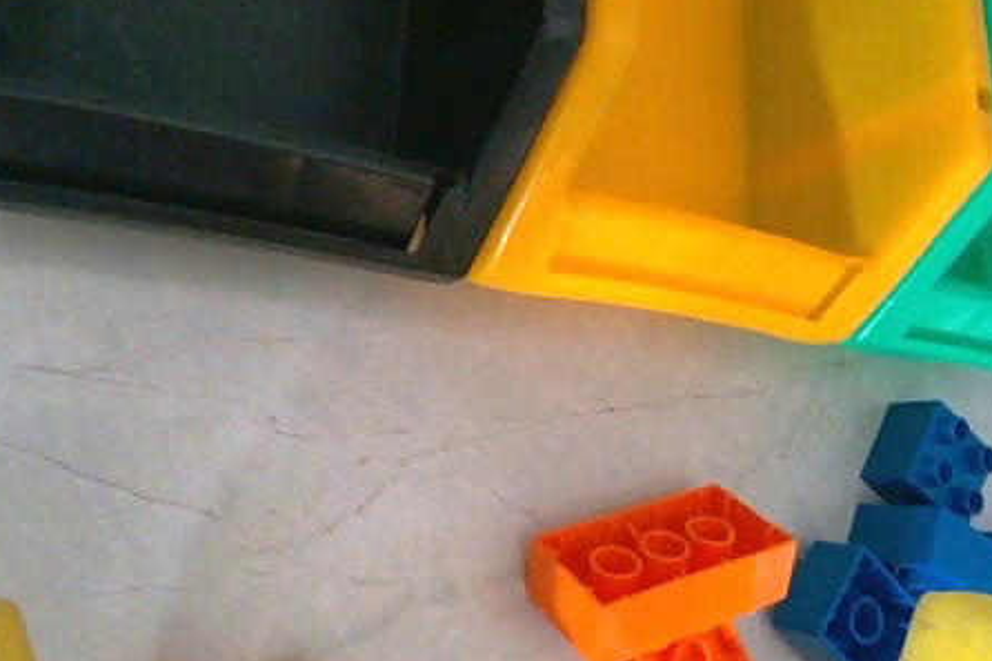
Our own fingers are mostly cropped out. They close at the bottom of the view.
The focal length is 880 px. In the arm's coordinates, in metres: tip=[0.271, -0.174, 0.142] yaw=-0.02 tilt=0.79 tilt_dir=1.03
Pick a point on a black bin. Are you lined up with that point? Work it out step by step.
Black bin: at (261, 7)
Going straight down, the gripper lands at: (218, 566)
Offset right in the picture ~ 0.001 m
Offset up in the picture ~ 0.137 m
Picture right, in the arm's axes = (cos(yaw), sin(yaw)) = (cos(-0.02), sin(-0.02)) = (1.000, -0.020)
Picture up, in the arm's axes = (-sin(yaw), cos(yaw)) = (0.020, 1.000)
Move = offset right * picture right + offset up * picture up = 0.001 * (1.000, -0.020) + 0.137 * (0.020, 1.000) = (0.004, 0.137) m
Target = tip + move = (0.271, -0.174) + (0.004, 0.137) = (0.275, -0.037) m
Distance to move = sqrt(0.004**2 + 0.137**2) = 0.137 m
Lined up (within 0.02 m)? 0.137 >= 0.02, so no
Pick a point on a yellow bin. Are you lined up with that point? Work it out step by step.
Yellow bin: at (770, 130)
Going straight down, the gripper lands at: (218, 566)
Offset right in the picture ~ 0.158 m
Offset up in the picture ~ 0.128 m
Picture right, in the arm's axes = (cos(yaw), sin(yaw)) = (cos(-0.02), sin(-0.02)) = (1.000, -0.020)
Picture up, in the arm's axes = (-sin(yaw), cos(yaw)) = (0.020, 1.000)
Move = offset right * picture right + offset up * picture up = 0.158 * (1.000, -0.020) + 0.128 * (0.020, 1.000) = (0.161, 0.125) m
Target = tip + move = (0.271, -0.174) + (0.161, 0.125) = (0.432, -0.049) m
Distance to move = sqrt(0.161**2 + 0.125**2) = 0.204 m
Lined up (within 0.02 m)? 0.204 >= 0.02, so no
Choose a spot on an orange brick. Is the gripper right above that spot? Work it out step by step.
Orange brick: at (652, 575)
Going straight down, the gripper lands at: (218, 566)
Offset right in the picture ~ 0.104 m
Offset up in the picture ~ -0.005 m
Picture right, in the arm's axes = (cos(yaw), sin(yaw)) = (cos(-0.02), sin(-0.02)) = (1.000, -0.020)
Picture up, in the arm's axes = (-sin(yaw), cos(yaw)) = (0.020, 1.000)
Move = offset right * picture right + offset up * picture up = 0.104 * (1.000, -0.020) + (-0.005) * (0.020, 1.000) = (0.104, -0.007) m
Target = tip + move = (0.271, -0.174) + (0.104, -0.007) = (0.375, -0.181) m
Distance to move = sqrt(0.104**2 + (-0.007)**2) = 0.104 m
Lined up (within 0.02 m)? 0.104 >= 0.02, so no
